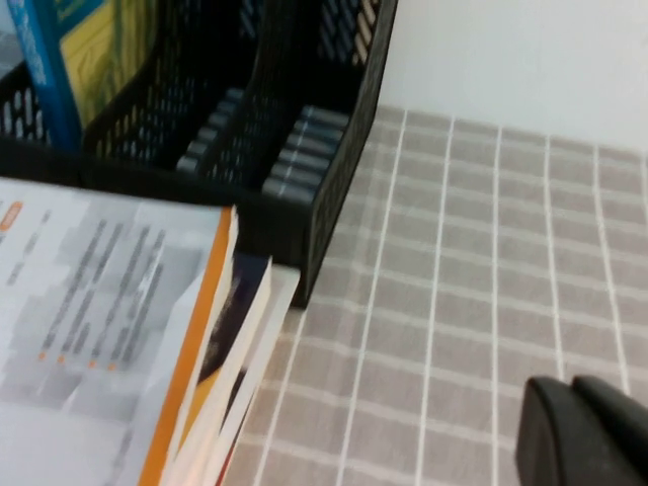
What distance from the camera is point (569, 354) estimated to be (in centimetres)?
46.0

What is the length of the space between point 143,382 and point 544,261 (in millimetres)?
371

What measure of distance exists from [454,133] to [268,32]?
0.766 feet

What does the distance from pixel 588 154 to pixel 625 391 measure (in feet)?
0.89

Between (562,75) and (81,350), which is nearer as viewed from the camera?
(81,350)

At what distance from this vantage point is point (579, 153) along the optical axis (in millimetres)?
621

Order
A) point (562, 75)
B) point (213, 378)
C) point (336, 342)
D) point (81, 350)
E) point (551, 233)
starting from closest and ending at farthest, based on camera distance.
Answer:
point (81, 350)
point (213, 378)
point (336, 342)
point (551, 233)
point (562, 75)

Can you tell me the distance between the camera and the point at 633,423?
0.312 ft

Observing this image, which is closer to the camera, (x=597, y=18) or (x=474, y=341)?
(x=474, y=341)

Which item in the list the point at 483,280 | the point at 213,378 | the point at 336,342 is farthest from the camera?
the point at 483,280

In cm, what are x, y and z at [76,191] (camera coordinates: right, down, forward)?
(-12.9, -3.5, 32.7)

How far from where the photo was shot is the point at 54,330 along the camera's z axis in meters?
0.28

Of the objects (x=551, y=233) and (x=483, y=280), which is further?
(x=551, y=233)

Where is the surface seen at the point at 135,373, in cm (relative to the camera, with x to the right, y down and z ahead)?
(-8.1, 5.0, 26.7)

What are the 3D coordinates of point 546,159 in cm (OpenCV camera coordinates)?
(22.2, -9.7, 60.9)

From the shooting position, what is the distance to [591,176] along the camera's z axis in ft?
1.97

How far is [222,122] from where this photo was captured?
1.934ft

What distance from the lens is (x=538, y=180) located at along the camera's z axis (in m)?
0.59

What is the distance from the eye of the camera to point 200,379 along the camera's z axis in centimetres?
30.7

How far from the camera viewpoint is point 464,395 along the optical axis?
16.73 inches

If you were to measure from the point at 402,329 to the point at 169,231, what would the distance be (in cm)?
20.7

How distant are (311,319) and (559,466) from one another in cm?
36.2

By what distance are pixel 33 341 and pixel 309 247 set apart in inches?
7.17
